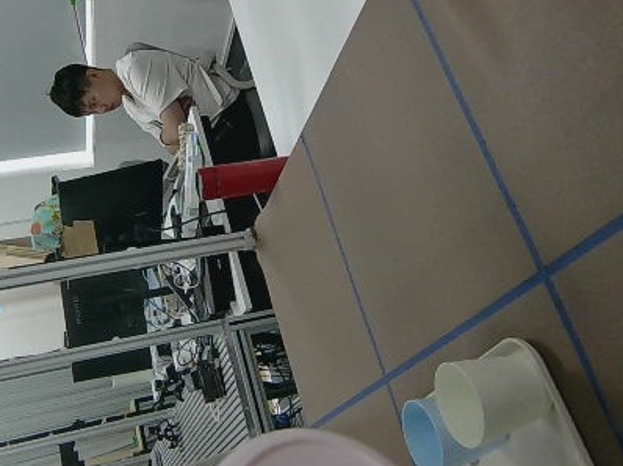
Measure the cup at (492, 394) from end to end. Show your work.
Actual size ≈ 9.6 cm
Endpoints: (442, 410), (542, 380)
Size in pixels = sqrt((542 - 442)^2 + (410 - 380)^2) = 104 px
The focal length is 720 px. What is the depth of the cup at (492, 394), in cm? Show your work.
Distance = focal length * actual size / size in pixels = 720 * 9.6 / 104 = 66.5 cm
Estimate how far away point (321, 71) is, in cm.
131.2
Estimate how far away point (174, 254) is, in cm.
140.9
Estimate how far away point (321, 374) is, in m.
1.227
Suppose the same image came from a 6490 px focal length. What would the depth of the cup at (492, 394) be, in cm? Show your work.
Distance = focal length * actual size / size in pixels = 6490 * 9.6 / 104 = 599.1 cm
